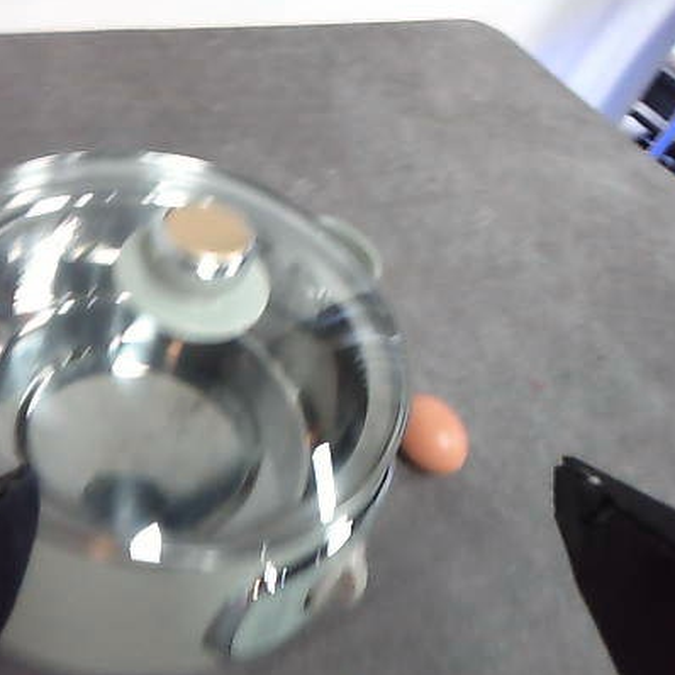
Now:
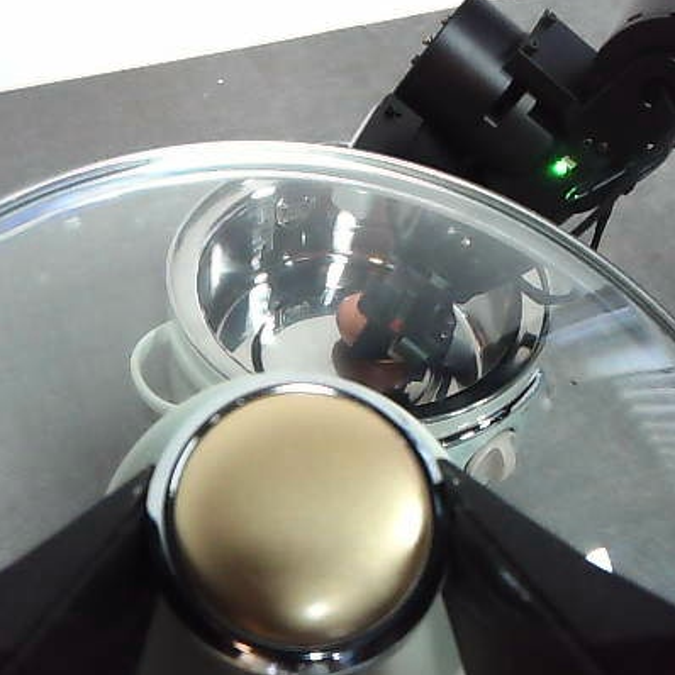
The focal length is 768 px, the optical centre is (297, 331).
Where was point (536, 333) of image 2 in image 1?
[385, 418]
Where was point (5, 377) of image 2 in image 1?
out of view
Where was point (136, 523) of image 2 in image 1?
on the gripper
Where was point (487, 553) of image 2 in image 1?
on the gripper
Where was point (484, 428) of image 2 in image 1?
[324, 538]
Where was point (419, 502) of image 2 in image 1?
moved
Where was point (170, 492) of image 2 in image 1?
moved
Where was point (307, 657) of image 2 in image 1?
moved
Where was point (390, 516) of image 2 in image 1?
moved
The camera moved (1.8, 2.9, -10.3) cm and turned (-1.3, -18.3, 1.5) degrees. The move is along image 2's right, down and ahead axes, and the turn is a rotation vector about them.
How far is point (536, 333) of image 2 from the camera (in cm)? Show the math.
Match in image 1: (385, 418)
Lens distortion: small
Corrected for the turn = (385, 418) rotated by (1.3, 18.3, -1.5) degrees = (654, 402)
Shift in x = 654 - 536 = 118 px
Pixels from centre = 654 - 297 = 357 px
Depth = (focal length * move right - pixels from centre * move ahead) / shift = (768 * 1.8 - 357 * (-10.3)) / 118 = (1382.4 - (-3677.1)) / 118 = 5059.5 / 118 = 42.9 cm
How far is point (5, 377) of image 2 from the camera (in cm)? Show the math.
Match in image 1: out of view, so can't triangulate
Estimated depth: about 56.9 cm
